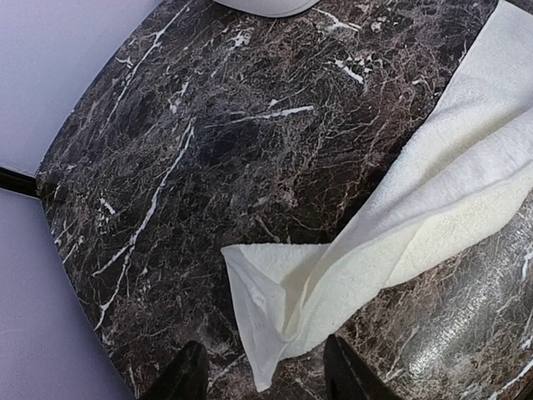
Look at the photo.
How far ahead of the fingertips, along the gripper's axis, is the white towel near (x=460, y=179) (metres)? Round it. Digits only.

0.10

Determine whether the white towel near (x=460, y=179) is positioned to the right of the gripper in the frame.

Yep

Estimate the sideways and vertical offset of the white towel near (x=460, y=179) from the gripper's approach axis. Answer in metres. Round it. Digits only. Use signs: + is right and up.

(0.14, 0.03)

